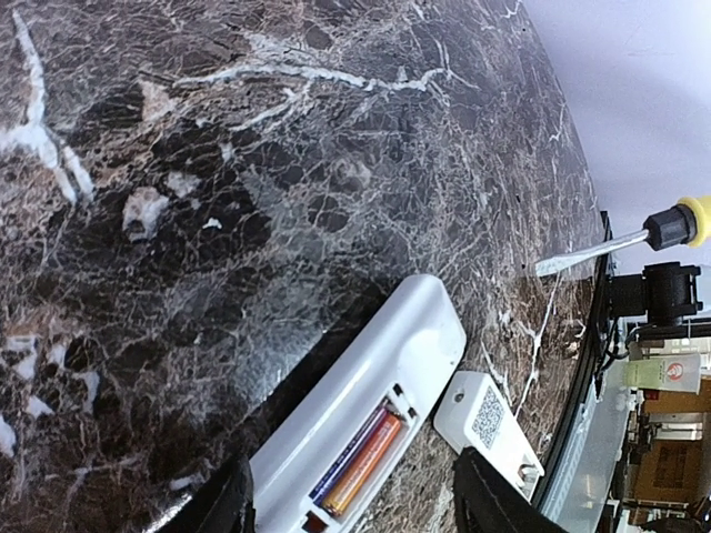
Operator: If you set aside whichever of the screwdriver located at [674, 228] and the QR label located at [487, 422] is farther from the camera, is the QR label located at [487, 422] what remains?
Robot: no
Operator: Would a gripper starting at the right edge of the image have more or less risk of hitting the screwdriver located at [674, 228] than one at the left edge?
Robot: more
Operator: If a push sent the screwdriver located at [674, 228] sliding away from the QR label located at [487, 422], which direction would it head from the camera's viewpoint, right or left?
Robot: right
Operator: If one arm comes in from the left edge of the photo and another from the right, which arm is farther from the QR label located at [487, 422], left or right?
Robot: left
